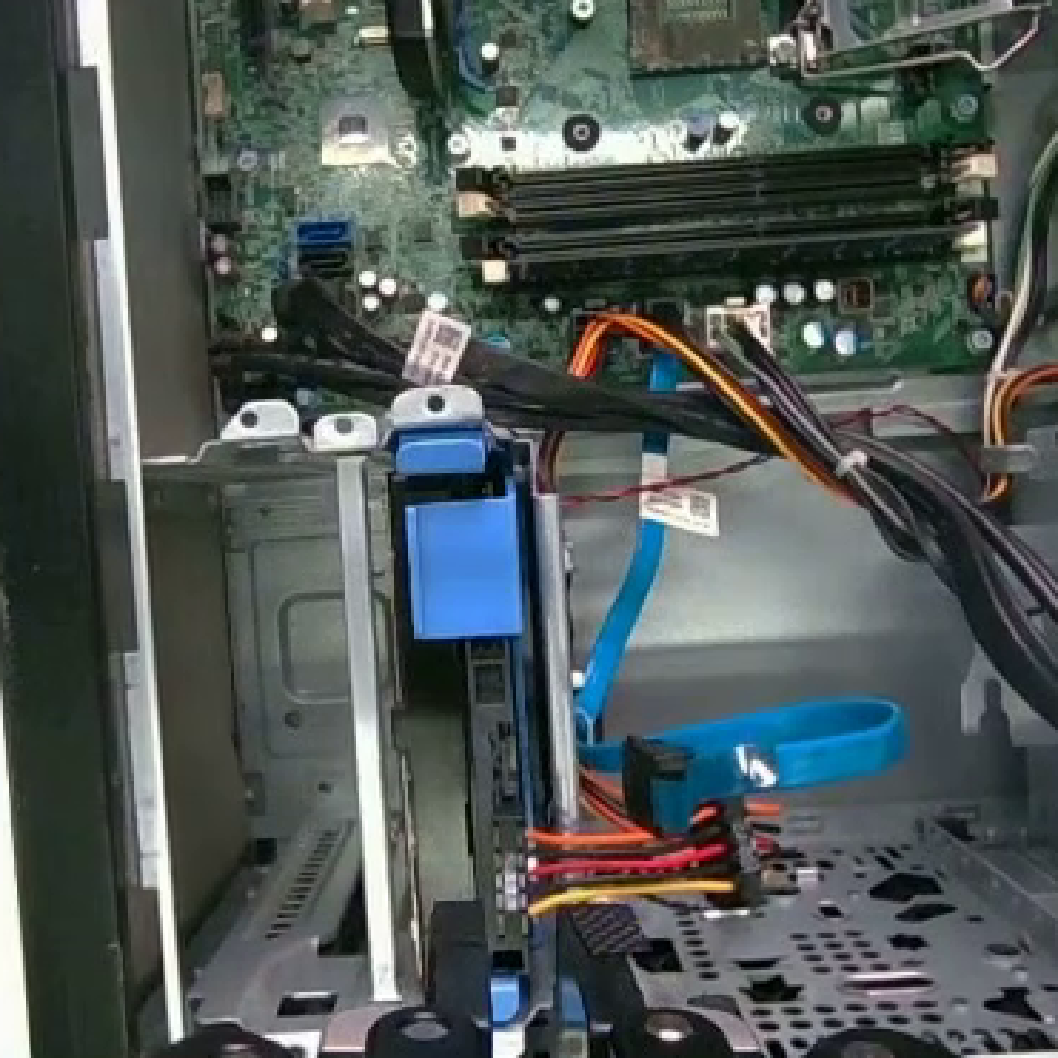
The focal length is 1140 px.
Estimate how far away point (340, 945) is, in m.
0.261
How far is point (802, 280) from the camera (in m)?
0.348
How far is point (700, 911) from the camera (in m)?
0.313
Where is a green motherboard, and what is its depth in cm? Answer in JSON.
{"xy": [603, 92], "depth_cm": 35.4}
